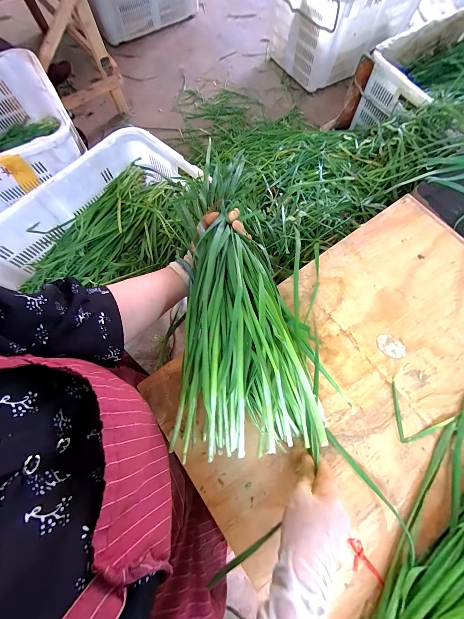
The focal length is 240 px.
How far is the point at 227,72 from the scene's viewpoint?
4.952ft

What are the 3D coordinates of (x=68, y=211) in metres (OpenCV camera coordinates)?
(-0.489, -0.292, 0.732)

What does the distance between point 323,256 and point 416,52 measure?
1.284m

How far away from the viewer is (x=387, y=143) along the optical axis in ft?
2.465

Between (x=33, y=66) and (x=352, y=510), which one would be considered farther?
(x=33, y=66)

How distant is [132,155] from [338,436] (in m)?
0.901

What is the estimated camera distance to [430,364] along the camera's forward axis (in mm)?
376

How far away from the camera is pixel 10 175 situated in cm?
73.8

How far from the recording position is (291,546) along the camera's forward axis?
9.08 inches

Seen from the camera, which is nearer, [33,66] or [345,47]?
[33,66]

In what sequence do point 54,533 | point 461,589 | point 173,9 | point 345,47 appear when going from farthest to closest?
point 173,9 > point 345,47 > point 461,589 > point 54,533

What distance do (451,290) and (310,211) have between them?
37.8 centimetres

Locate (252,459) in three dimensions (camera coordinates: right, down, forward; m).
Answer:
(0.028, 0.204, 0.333)

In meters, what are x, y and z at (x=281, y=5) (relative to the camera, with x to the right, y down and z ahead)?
(0.271, -1.659, 1.339)

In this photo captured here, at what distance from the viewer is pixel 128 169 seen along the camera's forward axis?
2.539 ft

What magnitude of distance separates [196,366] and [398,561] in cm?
33.7

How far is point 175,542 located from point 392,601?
0.255 metres

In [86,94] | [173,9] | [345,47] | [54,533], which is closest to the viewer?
[54,533]

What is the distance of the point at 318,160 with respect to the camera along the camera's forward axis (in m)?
0.800

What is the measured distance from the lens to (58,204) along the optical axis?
697mm

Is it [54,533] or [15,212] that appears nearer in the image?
[54,533]

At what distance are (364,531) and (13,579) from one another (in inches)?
14.31

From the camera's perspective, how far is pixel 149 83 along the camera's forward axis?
4.567 ft
